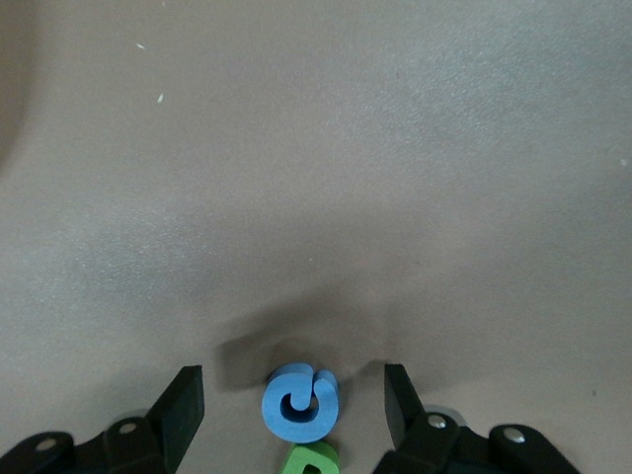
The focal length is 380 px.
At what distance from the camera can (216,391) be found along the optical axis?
0.537ft

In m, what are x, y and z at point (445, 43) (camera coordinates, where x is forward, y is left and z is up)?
(0.139, -0.047, 0.071)

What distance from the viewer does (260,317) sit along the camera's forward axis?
0.16 m

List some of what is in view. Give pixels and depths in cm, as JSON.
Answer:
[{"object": "blue curled letter", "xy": [299, 403], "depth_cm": 15.2}, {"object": "green letter", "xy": [315, 459], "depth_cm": 15.7}]

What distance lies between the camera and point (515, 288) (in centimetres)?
14.9

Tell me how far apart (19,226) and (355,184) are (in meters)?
0.14

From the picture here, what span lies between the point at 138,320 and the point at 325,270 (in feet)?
0.27

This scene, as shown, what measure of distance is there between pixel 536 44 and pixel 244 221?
0.13m

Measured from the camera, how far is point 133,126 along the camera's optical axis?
0.15 m

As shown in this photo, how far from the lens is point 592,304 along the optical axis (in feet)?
0.49

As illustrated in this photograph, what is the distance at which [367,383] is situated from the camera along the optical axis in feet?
0.52

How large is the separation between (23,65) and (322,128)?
0.397 feet

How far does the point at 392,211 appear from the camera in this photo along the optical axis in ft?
0.48

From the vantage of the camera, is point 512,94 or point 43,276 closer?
point 512,94

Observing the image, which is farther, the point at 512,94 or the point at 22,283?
the point at 22,283

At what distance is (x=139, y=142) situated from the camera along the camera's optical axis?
15.0cm

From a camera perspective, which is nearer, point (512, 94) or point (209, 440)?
point (512, 94)

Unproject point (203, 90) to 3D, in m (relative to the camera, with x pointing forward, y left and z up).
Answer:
(0.146, 0.044, 0.057)
